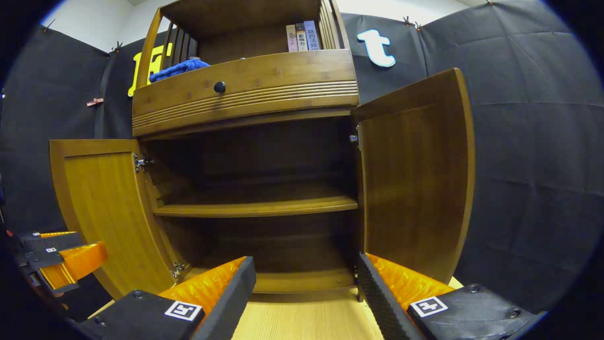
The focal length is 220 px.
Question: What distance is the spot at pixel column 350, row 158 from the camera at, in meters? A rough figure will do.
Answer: Maybe 0.52 meters.

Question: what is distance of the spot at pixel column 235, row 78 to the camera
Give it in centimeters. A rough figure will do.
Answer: Estimated at 40 centimeters.

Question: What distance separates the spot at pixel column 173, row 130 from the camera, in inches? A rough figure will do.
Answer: 16 inches, roughly.

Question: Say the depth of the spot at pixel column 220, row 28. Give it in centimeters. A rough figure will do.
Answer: I'd estimate 67 centimeters.

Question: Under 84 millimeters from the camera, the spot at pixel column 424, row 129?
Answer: no

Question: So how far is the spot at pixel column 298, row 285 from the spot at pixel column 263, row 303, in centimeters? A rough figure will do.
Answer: That's roughly 14 centimeters.

